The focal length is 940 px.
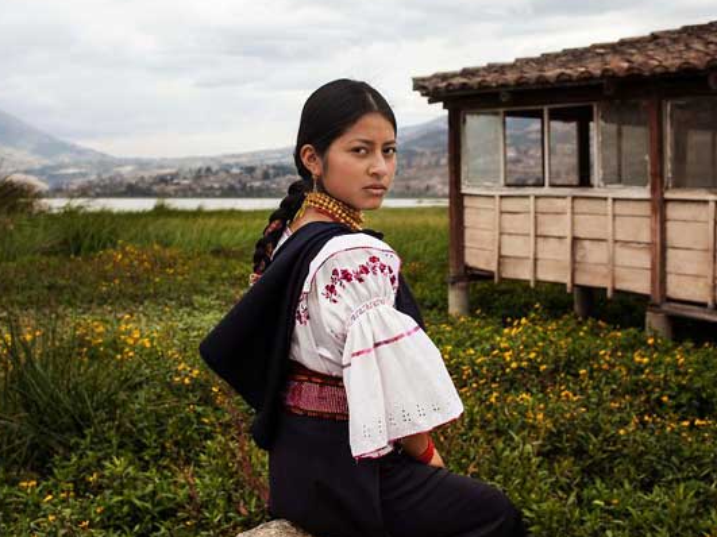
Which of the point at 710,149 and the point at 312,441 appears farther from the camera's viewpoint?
the point at 710,149

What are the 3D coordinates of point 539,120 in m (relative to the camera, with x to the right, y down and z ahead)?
(2.18, -1.78, 11.31)

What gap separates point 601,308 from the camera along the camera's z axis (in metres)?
12.3

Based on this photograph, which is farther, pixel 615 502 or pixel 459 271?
pixel 459 271

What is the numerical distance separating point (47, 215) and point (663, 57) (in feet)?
42.0

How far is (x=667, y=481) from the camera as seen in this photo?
5.37 meters

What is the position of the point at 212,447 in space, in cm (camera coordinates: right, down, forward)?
(-89, 109, 570)

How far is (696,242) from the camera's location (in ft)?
30.8

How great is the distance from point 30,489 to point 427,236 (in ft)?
49.6

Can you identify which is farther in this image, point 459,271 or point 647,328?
point 459,271

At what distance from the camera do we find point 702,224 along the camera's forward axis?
9332 mm

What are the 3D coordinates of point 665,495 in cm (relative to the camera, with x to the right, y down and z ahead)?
(161, 120, 494)

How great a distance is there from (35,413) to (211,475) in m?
1.38

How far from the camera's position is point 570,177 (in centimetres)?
1129

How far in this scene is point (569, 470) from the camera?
5.40 metres

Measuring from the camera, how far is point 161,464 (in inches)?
222

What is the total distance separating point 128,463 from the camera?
18.6 feet

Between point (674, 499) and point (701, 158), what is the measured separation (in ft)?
18.6

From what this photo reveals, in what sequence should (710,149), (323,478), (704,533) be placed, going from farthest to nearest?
(710,149), (704,533), (323,478)

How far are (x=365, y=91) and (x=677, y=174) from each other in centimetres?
797

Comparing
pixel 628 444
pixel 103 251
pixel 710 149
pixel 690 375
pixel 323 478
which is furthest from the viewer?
pixel 103 251

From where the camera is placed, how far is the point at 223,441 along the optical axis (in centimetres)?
574

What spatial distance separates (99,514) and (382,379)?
122 inches
